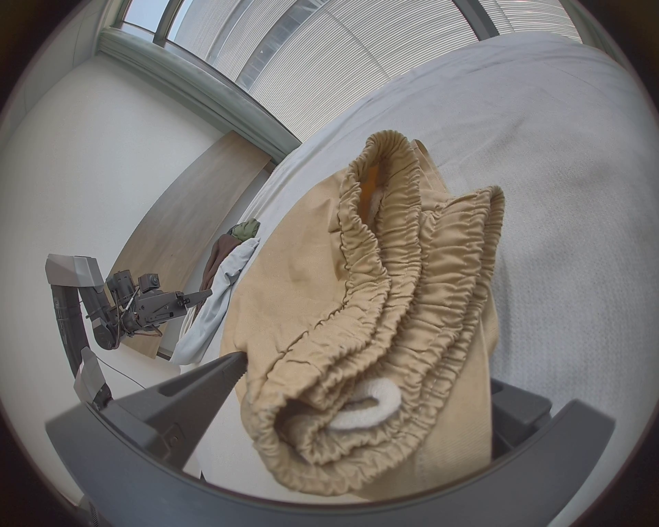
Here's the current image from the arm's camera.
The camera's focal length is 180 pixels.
| the point at (458, 129) or the point at (176, 221) farther away | the point at (176, 221) |
| closer to camera (the point at (330, 167) vs the point at (255, 106)) | the point at (330, 167) |
| the point at (344, 104) depth estimate | 33.9in |
| the point at (265, 104) z-depth | 37.2in |
| measured distance the point at (344, 104) to the point at (255, 106) | 23.3in |
| depth reading for the point at (203, 125) | 37.0in |
